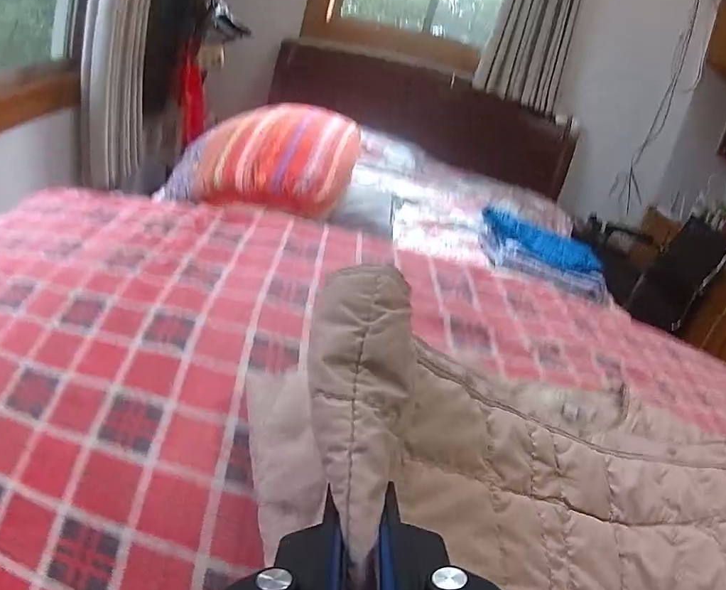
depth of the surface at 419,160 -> 223.2cm.
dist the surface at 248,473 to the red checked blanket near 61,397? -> 15.9cm.
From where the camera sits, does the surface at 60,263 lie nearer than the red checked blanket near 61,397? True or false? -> False.
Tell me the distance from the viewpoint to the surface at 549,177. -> 245.5cm.
